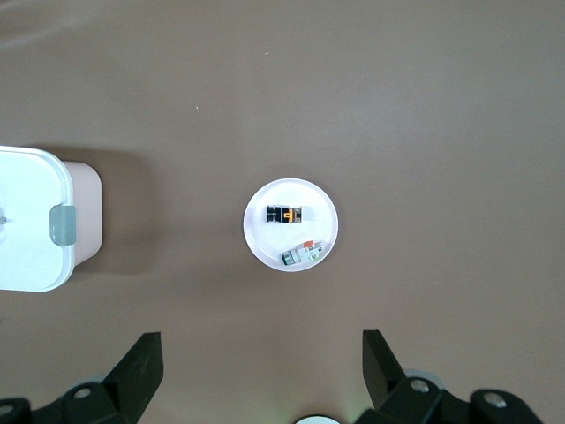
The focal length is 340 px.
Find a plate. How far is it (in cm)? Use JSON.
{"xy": [269, 238], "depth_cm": 68.5}
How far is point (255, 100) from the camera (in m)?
0.66
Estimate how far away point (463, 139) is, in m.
0.65
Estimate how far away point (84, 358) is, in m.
0.75
